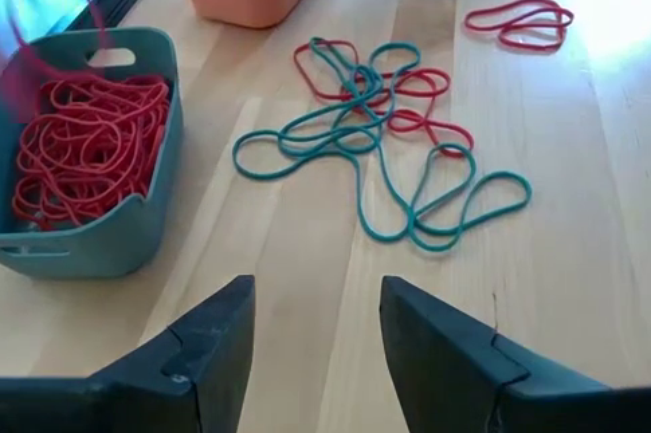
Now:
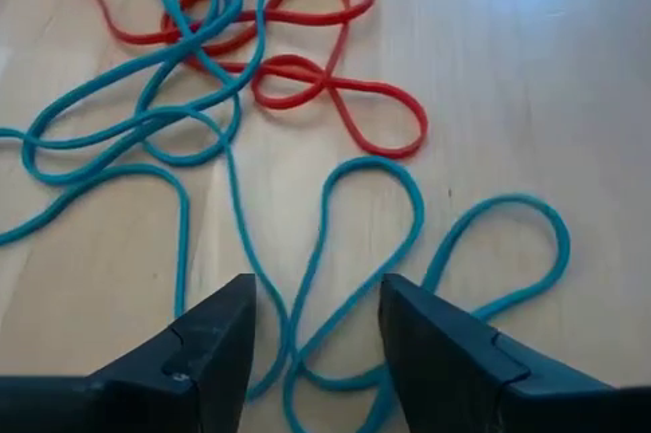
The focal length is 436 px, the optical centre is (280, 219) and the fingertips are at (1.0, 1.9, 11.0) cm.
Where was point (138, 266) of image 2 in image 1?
[337, 191]
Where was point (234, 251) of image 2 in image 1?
[381, 187]
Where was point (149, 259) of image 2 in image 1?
[342, 189]
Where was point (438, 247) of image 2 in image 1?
[473, 188]
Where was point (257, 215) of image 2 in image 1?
[392, 174]
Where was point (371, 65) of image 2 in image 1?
[446, 116]
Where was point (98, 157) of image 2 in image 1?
[314, 146]
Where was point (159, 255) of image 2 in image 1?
[346, 187]
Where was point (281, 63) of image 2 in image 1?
[402, 112]
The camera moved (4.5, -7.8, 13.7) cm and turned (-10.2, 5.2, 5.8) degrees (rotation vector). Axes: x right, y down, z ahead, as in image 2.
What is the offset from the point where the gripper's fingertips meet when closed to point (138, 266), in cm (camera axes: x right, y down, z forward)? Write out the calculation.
Match in image 1: (337, 191)
Lens distortion: small
With the camera's turn undone = (337, 191) rotated by (10.2, -5.2, -5.8) degrees = (291, 108)
Disparity in y = 108 - 266 = -158 px
Pixels from centre = 108 - 219 = -111 px
Depth = (focal length × move down - pixels from centre × move ahead) / disparity = (436 × (-7.8) - (-111) × 13.7) / (-158) = (-3400.8 - (-1520.7)) / (-158) = -1880.1 / (-158) = 11.9 cm
Right of the camera = (x - centre x) × depth / focal length = (138 - 280) × 11.9 / 436 = -3.9 cm
Down from the camera = (y - centre y) × depth / focal length = (266 - 219) × 11.9 / 436 = 1.3 cm
From the fingertips = (right, down, depth) - fingertips = (-3.9, 1.3, 11.9) - (1.0, 1.9, 11.0) = (-4.9, -0.6, 0.9) cm
Between the fingers? maybe
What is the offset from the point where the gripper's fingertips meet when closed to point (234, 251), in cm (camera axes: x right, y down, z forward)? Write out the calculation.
Match in image 1: (381, 187)
Lens distortion: small
With the camera's turn undone = (381, 187) rotated by (10.2, -5.2, -5.8) degrees = (335, 100)
Disparity in y = 100 - 251 = -151 px
Pixels from centre = 100 - 219 = -119 px
Depth = (focal length × move down - pixels from centre × move ahead) / disparity = (436 × (-7.8) - (-119) × 13.7) / (-151) = (-3400.8 - (-1630.3)) / (-151) = -1770.5 / (-151) = 11.7 cm
Right of the camera = (x - centre x) × depth / focal length = (234 - 280) × 11.7 / 436 = -1.2 cm
Down from the camera = (y - centre y) × depth / focal length = (251 - 219) × 11.7 / 436 = 0.9 cm
From the fingertips = (right, down, depth) - fingertips = (-1.2, 0.9, 11.7) - (1.0, 1.9, 11.0) = (-2.2, -1.0, 0.7) cm
Between the fingers? maybe
